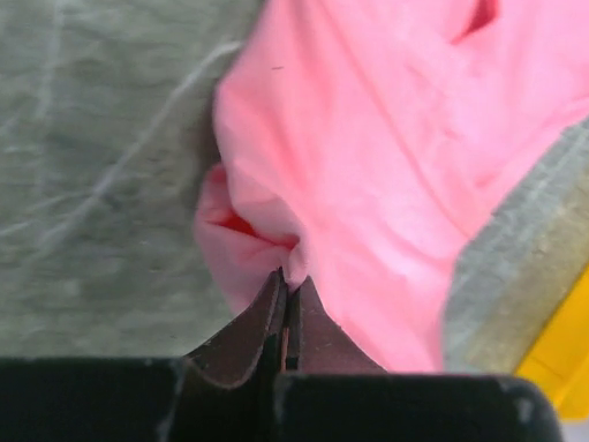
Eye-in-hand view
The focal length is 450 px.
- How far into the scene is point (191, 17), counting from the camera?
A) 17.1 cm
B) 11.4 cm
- A
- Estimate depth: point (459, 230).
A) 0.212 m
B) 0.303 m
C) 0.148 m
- B
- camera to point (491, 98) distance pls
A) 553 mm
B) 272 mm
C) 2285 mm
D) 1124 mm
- B
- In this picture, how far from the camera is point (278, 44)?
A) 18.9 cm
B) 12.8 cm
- A
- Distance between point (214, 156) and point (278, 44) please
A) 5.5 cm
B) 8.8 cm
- A
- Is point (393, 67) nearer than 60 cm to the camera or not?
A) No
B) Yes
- B
